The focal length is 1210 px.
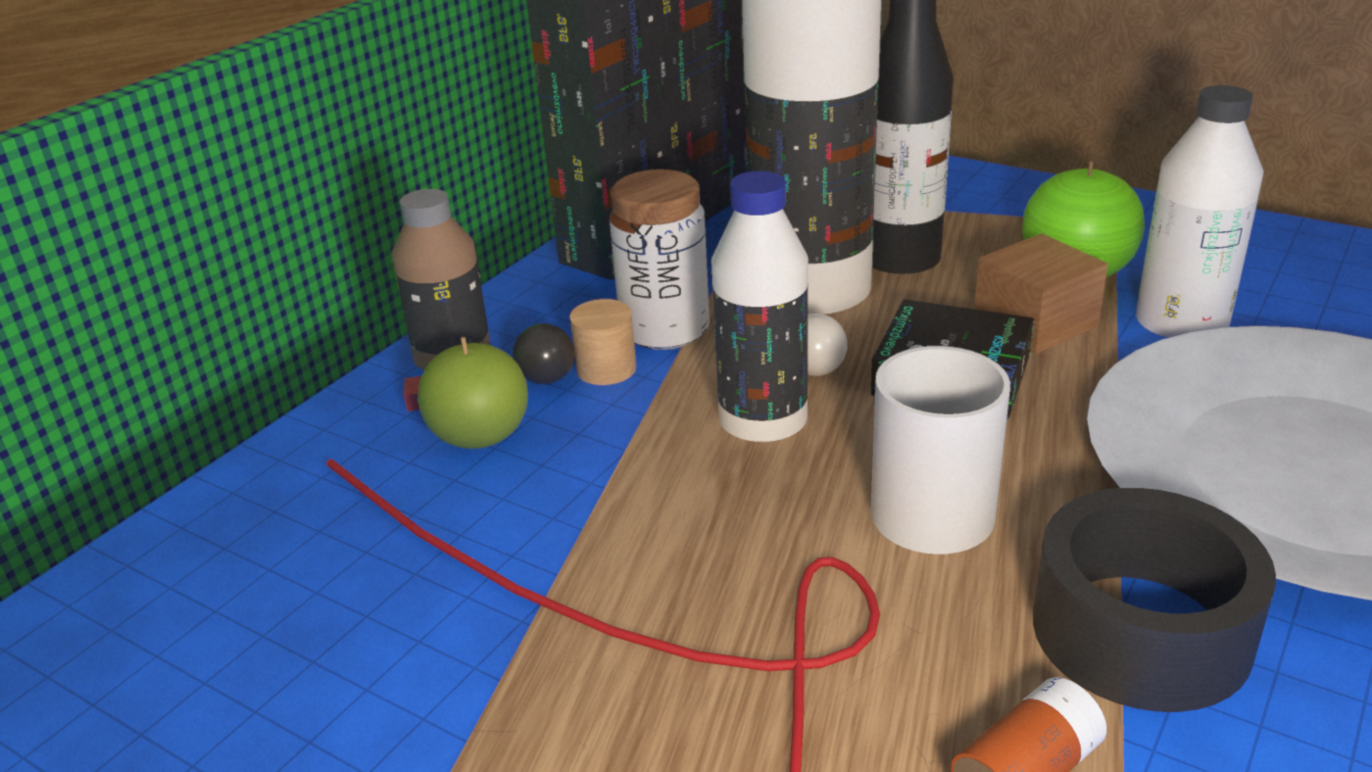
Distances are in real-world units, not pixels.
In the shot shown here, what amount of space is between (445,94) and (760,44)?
495 mm

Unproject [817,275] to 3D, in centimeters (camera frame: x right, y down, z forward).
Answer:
(9.0, -7.5, 83.2)

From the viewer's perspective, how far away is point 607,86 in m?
0.839

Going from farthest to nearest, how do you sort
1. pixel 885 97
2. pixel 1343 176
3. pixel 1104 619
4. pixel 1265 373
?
pixel 1343 176 → pixel 885 97 → pixel 1265 373 → pixel 1104 619

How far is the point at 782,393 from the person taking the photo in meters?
0.709

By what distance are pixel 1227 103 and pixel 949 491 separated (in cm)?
31.3

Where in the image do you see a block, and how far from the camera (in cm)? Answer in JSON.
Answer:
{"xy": [1043, 288], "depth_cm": 76.7}

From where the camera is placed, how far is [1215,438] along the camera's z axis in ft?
2.296

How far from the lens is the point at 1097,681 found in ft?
1.788

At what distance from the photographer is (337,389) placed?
802 mm

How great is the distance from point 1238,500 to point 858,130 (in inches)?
12.64

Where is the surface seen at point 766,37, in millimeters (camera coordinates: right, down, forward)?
(50, -216, 754)

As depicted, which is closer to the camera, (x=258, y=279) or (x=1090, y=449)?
(x=1090, y=449)

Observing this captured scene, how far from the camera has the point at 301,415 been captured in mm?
778

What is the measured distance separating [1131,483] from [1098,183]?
0.879 feet

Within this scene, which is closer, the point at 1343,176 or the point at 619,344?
the point at 619,344

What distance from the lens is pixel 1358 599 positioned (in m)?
0.592

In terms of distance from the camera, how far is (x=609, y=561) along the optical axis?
0.642 metres
